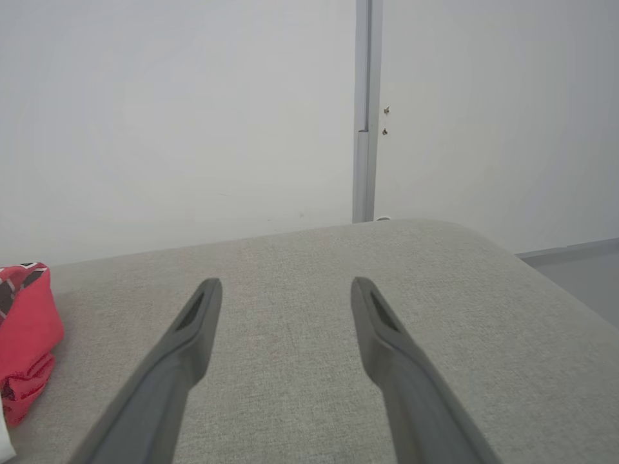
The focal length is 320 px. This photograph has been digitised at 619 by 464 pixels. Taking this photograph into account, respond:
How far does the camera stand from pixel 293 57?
1.651 ft

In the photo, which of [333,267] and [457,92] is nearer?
[333,267]

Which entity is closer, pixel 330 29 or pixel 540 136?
pixel 330 29

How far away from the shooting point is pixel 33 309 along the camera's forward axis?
230 millimetres

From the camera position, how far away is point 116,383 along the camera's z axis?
22.2cm

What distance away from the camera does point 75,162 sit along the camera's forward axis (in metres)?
0.480

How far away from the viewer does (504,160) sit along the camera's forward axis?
2.453ft

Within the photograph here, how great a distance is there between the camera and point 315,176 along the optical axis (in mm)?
602

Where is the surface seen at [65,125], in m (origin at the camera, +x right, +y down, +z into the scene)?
(-0.378, -0.166, 0.453)

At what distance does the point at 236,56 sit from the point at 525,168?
2.235ft

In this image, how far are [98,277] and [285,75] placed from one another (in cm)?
40.5

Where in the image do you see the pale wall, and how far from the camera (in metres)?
(123, 128), 0.478 metres

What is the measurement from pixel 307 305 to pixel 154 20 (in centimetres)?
45.2

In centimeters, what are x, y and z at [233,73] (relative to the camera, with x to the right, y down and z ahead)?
(-12.0, -24.9, 48.9)

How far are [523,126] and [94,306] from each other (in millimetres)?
852

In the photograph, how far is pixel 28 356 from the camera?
205 mm

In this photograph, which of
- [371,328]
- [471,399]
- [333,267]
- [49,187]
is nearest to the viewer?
[371,328]

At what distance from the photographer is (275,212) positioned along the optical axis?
0.611 metres
